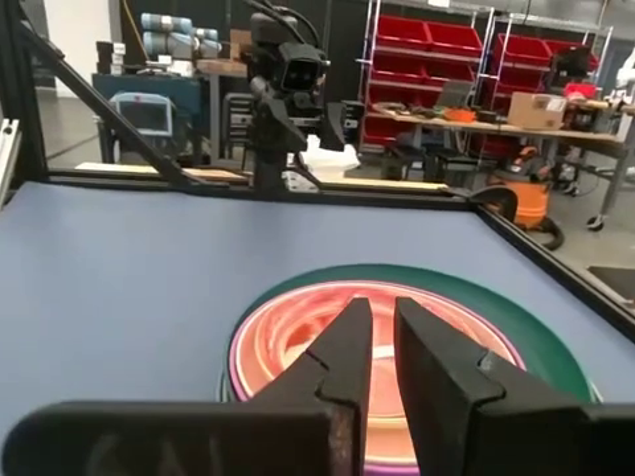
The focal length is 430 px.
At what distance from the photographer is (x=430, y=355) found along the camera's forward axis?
0.074 metres

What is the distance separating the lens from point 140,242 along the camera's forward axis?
0.523 m

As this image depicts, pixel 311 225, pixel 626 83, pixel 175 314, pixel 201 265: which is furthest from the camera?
pixel 626 83

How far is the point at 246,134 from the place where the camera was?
521 mm

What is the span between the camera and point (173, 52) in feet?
8.209

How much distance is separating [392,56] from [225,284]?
358.7cm

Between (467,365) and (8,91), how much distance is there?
28.44 inches

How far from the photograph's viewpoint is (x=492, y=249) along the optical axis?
59.3 cm

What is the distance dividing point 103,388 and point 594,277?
8.805 feet

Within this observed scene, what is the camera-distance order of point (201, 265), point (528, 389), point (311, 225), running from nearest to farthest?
1. point (528, 389)
2. point (201, 265)
3. point (311, 225)

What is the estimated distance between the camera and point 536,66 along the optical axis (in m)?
3.567

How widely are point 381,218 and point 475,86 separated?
3.504 m

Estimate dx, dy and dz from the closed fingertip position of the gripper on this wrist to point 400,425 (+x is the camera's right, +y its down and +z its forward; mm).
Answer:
(29, 82, 119)

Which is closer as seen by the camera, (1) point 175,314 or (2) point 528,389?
(2) point 528,389

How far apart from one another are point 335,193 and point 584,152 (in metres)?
3.608

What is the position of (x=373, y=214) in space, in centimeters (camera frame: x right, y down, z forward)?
(9.1, -3.7, 68.6)

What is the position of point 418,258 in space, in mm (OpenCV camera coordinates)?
(131, 26, 545)

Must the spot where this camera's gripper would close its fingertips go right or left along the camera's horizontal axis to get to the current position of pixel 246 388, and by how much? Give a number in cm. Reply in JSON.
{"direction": "left", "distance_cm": 5.5}

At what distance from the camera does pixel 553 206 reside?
350.6cm

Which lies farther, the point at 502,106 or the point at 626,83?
the point at 502,106

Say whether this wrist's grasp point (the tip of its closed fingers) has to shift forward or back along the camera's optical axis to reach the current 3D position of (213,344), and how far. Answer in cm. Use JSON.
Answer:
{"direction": "forward", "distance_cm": 24.7}

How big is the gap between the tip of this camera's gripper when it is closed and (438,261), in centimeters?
45.4

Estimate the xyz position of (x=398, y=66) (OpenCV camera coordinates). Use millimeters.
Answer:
(698, -1462, 3617)

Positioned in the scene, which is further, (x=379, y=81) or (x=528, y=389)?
(x=379, y=81)

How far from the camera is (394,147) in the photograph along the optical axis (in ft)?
9.822

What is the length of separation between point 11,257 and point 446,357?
0.523 meters

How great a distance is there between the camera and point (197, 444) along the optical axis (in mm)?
36
